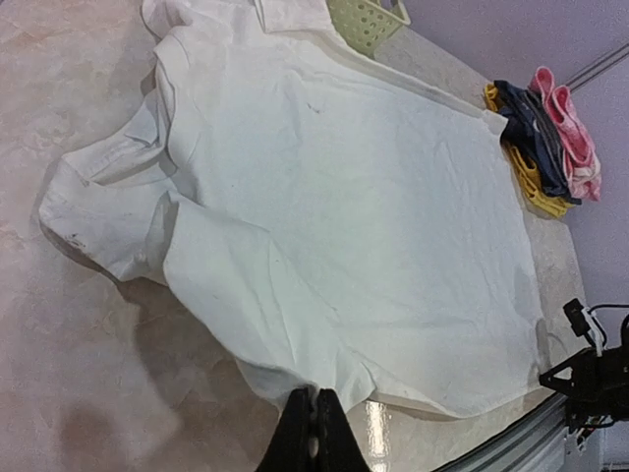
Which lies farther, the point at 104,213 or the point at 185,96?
the point at 185,96

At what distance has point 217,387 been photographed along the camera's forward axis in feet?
0.666

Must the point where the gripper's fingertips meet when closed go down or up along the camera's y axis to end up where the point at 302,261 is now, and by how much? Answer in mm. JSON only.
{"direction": "up", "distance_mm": 28}

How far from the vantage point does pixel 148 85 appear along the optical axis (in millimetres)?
253

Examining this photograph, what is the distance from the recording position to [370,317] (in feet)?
0.920

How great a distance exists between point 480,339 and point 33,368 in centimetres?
42.6

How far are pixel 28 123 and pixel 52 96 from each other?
0.032m

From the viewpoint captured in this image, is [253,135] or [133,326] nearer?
[133,326]

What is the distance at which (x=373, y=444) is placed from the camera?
2.45 inches

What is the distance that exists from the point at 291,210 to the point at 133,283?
5.48 inches

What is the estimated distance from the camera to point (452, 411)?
292 millimetres

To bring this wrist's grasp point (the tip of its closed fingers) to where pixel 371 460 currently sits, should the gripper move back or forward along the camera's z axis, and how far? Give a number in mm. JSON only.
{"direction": "back", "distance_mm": 35}

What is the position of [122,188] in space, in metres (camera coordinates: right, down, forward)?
(-0.137, -0.031, 0.214)

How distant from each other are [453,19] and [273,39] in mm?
463

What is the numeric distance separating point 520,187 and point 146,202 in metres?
0.618

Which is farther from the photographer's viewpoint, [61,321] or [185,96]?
[185,96]

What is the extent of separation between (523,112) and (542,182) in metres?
0.139

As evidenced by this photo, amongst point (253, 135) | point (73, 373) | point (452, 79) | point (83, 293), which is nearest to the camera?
point (73, 373)

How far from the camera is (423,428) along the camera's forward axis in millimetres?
268

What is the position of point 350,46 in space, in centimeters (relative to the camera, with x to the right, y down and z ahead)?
(5.3, -25.4, 41.2)

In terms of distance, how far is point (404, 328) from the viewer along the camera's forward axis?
29.5cm

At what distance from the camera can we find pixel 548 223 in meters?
0.581

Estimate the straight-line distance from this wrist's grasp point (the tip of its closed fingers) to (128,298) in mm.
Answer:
159

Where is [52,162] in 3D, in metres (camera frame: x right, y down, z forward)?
(-0.192, -0.050, 0.192)

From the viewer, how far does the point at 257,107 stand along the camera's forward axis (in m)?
0.301

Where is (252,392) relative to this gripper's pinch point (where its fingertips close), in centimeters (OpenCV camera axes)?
(-4.2, 6.1, 12.1)

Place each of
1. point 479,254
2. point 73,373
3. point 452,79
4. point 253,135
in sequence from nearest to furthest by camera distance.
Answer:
1. point 73,373
2. point 253,135
3. point 479,254
4. point 452,79
